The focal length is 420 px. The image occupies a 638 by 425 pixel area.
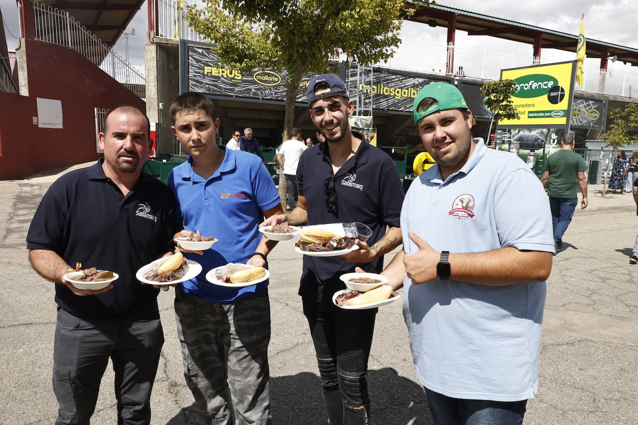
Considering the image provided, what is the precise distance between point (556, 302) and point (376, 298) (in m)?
4.58

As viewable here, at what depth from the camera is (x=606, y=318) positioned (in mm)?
4992

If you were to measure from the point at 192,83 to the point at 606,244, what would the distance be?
577 inches

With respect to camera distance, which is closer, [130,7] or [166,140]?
[166,140]

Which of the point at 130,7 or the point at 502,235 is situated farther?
the point at 130,7

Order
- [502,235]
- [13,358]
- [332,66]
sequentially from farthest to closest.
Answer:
[332,66], [13,358], [502,235]

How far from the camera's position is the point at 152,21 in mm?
16984

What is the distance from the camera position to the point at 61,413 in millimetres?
2223

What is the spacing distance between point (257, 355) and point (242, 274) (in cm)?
58

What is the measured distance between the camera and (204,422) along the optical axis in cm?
264

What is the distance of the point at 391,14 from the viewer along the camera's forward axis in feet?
37.4

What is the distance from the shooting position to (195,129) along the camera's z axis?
248 cm

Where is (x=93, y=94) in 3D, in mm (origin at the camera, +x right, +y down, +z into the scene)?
(-9480, -4940, 17672)

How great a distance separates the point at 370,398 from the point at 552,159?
713cm

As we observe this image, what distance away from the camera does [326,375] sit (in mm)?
2645

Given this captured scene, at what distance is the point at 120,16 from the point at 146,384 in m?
29.2

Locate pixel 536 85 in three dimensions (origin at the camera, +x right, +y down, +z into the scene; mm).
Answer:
(8984, -5244, 17391)

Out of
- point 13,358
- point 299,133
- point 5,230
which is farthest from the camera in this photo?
point 299,133

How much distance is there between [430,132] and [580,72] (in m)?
28.4

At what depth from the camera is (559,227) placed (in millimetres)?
8180

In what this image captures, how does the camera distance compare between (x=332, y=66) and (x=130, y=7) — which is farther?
(x=130, y=7)

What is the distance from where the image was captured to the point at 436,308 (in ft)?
5.96

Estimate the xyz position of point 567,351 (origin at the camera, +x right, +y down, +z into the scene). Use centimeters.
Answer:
(244, 137, 412)
